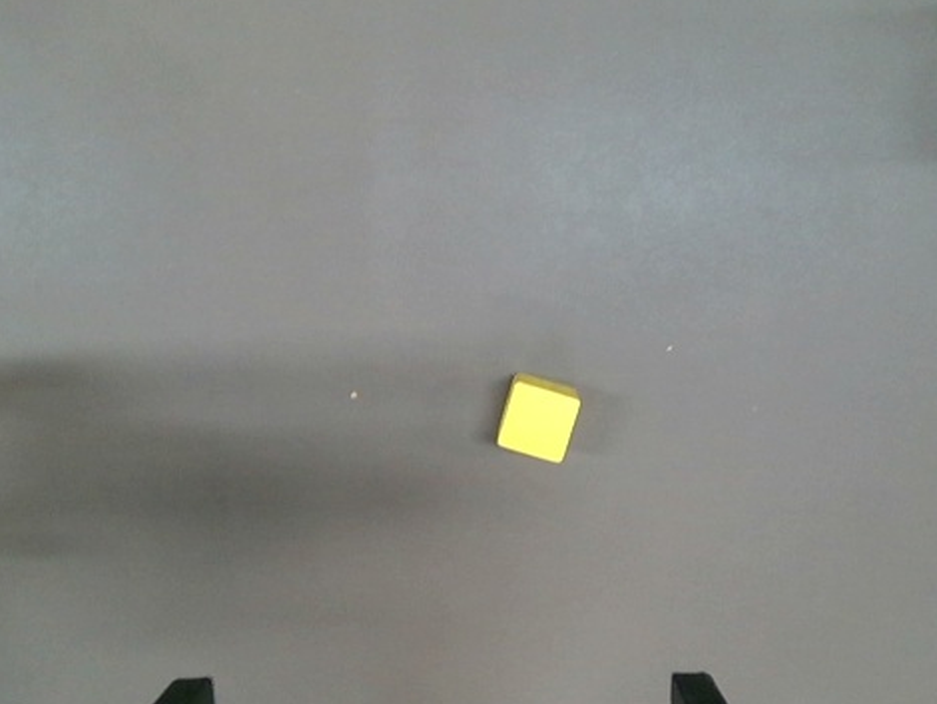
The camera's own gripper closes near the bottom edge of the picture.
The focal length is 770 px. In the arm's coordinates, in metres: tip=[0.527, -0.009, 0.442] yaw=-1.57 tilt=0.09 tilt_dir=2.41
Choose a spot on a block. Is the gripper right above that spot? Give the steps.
Block: at (539, 417)
Going straight down, the gripper lands at: (509, 381)
Error right in the picture: about 0.022 m
Error up in the picture: about -0.019 m
Picture right, in the arm's axes = (cos(yaw), sin(yaw)) = (cos(-1.57), sin(-1.57)) = (0.001, -1.000)
Picture up, in the arm's axes = (-sin(yaw), cos(yaw)) = (1.000, 0.001)
Move = error right * picture right + error up * picture up = 0.022 * (0.001, -1.000) + (-0.019) * (1.000, 0.001) = (-0.019, -0.022) m
New position = tip + move = (0.527, -0.009) + (-0.019, -0.022) = (0.508, -0.031) m
Distance to move = sqrt((-0.019)^2 + (-0.022)^2) = 0.029 m
Lined up (within 0.02 m)? 0.029 >= 0.02, so no
